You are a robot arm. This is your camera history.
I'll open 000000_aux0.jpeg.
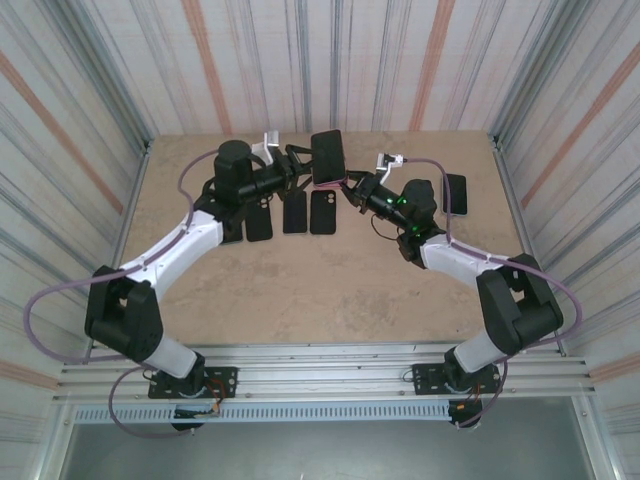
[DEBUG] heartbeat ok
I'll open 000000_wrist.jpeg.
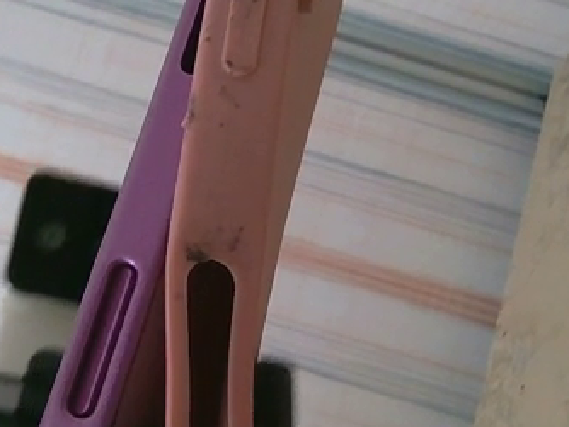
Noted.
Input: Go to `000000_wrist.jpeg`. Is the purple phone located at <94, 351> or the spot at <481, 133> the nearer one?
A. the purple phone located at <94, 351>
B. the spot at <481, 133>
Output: A. the purple phone located at <94, 351>
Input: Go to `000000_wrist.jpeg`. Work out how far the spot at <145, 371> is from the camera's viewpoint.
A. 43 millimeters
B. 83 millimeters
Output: B. 83 millimeters
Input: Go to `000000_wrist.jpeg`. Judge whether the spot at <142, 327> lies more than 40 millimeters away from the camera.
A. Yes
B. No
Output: A. Yes
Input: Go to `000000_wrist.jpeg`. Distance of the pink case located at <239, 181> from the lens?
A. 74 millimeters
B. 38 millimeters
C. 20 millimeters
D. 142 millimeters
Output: A. 74 millimeters
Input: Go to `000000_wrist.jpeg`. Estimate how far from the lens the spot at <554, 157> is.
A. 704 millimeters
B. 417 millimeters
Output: A. 704 millimeters
